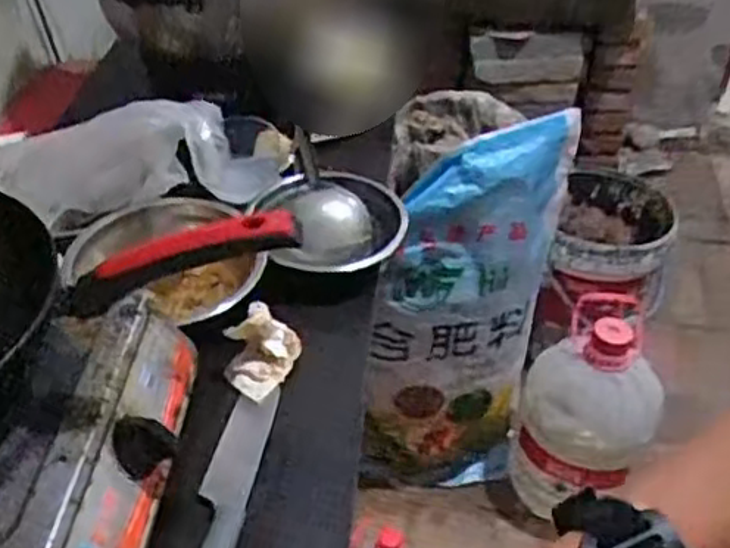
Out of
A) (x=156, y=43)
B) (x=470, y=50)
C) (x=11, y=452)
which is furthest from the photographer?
(x=470, y=50)

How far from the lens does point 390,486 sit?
156.7 cm

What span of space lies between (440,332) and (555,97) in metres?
0.872

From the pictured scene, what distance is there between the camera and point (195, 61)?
121.1 centimetres

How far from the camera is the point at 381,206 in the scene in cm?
98.2

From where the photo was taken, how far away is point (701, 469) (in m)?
0.355

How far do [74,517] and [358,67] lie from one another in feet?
2.854

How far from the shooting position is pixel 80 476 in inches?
25.13

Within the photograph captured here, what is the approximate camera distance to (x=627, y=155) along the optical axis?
240.6 cm

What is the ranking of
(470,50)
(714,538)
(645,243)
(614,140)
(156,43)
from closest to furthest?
1. (714,538)
2. (156,43)
3. (645,243)
4. (470,50)
5. (614,140)

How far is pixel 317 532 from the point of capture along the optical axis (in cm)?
73.7

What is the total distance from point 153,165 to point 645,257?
1.043 metres

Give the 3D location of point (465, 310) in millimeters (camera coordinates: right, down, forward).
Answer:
(156, 56, 1348)

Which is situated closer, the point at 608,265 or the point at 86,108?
the point at 86,108

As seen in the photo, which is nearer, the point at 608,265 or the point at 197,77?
the point at 197,77

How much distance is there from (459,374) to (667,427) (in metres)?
0.548

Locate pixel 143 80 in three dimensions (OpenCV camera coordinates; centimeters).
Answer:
(-33.1, -28.9, 125.3)

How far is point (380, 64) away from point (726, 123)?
1685 mm

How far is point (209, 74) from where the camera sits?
122.6 cm

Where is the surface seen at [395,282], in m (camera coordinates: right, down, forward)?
(0.045, 0.012, 1.285)

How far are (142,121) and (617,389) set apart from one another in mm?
939

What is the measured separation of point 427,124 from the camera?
1.330m

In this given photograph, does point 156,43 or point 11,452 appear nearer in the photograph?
point 11,452
